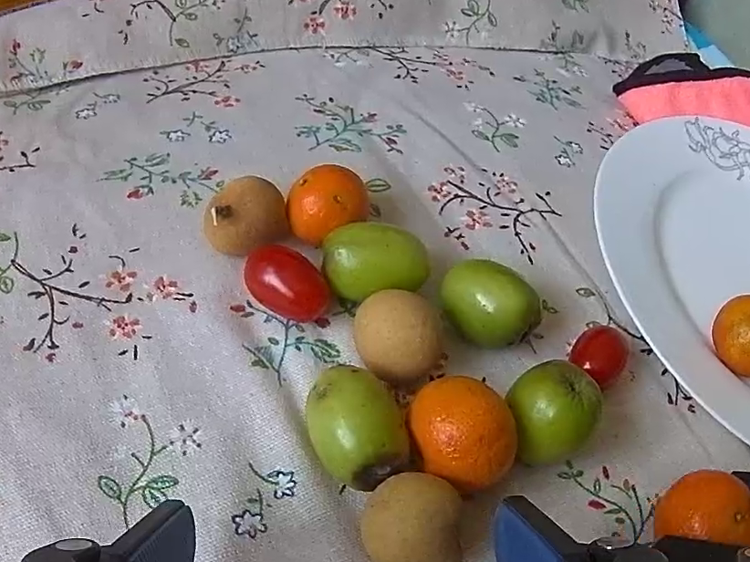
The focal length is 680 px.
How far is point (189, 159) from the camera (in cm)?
26.6
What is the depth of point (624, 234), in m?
0.26
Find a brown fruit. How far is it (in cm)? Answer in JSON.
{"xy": [410, 524], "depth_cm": 16.7}
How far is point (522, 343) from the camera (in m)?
0.23
